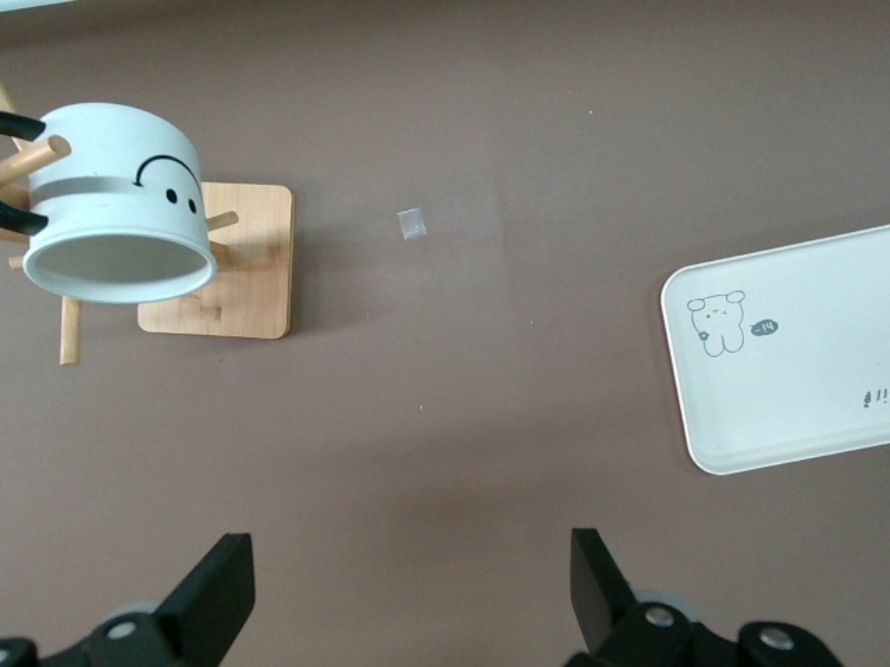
> length the cup please
Measure in centimeters. Number only.
12.1
> Which is farther from the spot the photo was taken from, the cup or the tray?
tray
